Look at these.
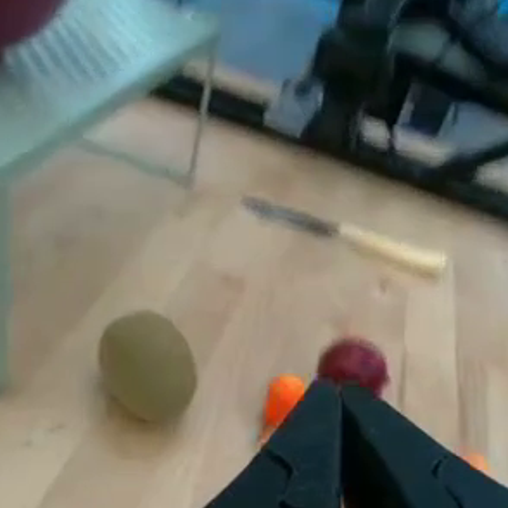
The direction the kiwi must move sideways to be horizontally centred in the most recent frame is right.
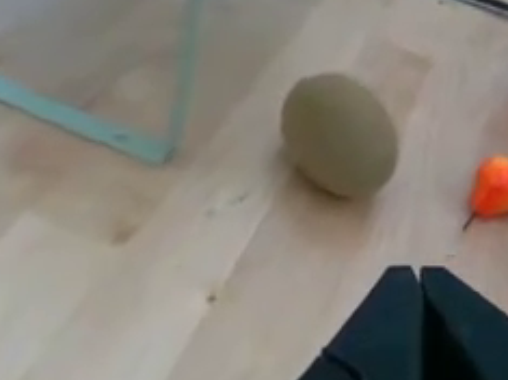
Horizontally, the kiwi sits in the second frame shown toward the right.
